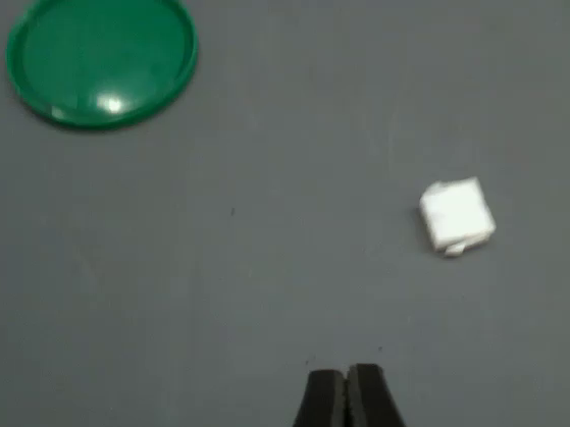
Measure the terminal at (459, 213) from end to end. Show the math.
Real span ≈ 2.6 cm
Endpoints: (427, 227), (485, 203)
Apparent span = √((485 - 427)² + (227 - 203)²) = 63 px
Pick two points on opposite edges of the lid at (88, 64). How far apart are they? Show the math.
Real span ≈ 8.6 cm
Endpoints: (6, 64), (196, 64)
Apparent span = 196 - 6 = 190 px
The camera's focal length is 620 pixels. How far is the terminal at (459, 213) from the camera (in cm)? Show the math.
Depth = focal length × real span / apparent span = 620 × 2.6 / 63 = 25.6 cm
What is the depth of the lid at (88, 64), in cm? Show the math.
Depth = focal length × real span / apparent span = 620 × 8.6 / 190 = 28.1 cm
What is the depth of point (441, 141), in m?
0.280
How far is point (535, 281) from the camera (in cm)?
25.6
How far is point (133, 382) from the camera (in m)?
0.241
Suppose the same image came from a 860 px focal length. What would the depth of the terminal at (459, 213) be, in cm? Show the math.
Depth = focal length × real span / apparent span = 860 × 2.6 / 63 = 35.5 cm
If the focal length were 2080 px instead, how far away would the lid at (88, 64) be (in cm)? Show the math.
Depth = focal length × real span / apparent span = 2080 × 8.6 / 190 = 94.1 cm
